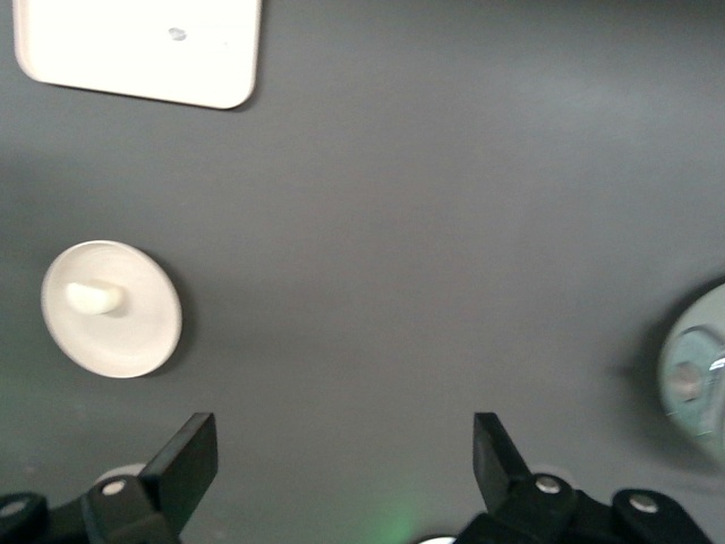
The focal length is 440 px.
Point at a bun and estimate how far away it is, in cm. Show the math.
Position in the image: (93, 297)
Endpoints: (94, 285), (94, 314)
Size in the image = 314 − 285 = 29 px
True size ≈ 3.9 cm
Depth = focal length × true size ÷ size in the image = 440 × 3.9 ÷ 29 = 59.2 cm
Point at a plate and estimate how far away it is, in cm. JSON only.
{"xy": [136, 328], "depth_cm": 61.8}
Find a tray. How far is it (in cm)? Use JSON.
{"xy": [136, 51], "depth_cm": 54.1}
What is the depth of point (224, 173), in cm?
56.5
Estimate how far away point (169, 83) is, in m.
0.545
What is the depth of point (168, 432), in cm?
65.9
